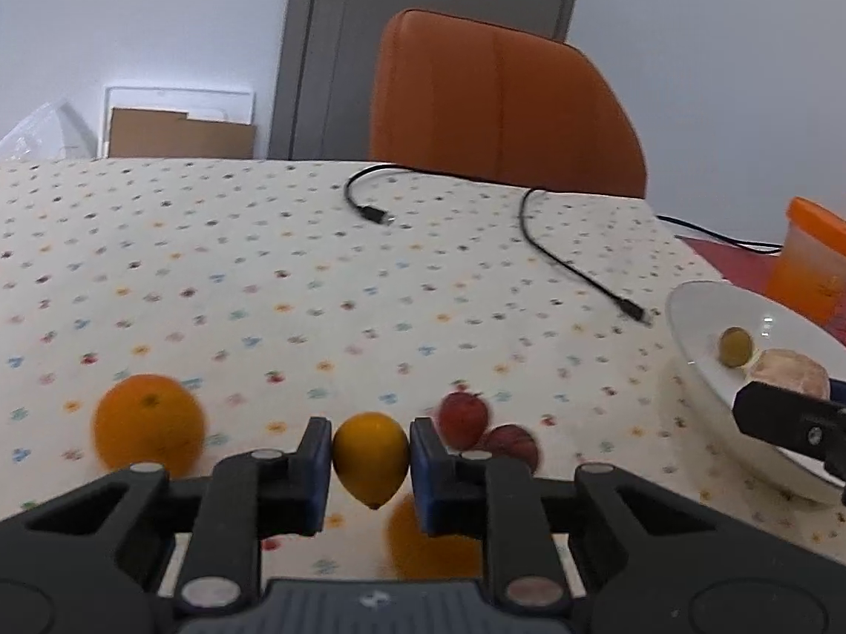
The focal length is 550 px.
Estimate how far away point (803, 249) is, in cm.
39.4
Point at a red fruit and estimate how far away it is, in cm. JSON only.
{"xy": [463, 415], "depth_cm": 22.7}
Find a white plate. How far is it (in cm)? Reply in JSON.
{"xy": [703, 308], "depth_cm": 32.9}
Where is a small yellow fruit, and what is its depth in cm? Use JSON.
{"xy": [369, 452], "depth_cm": 13.3}
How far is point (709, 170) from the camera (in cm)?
105.5
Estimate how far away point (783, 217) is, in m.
0.850
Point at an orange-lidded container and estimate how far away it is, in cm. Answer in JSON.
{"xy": [822, 255], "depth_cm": 37.5}
